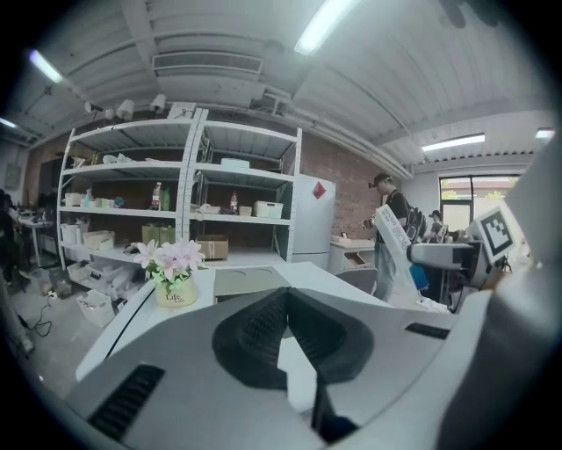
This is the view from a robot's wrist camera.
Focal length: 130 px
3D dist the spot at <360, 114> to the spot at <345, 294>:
2.7 m
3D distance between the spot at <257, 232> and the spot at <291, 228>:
0.7 m
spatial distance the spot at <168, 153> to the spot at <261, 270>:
2.0 m
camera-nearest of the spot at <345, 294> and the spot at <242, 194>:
The spot at <345, 294>
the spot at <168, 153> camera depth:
1.3 m
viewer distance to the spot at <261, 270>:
0.5 m
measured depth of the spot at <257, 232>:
1.8 m
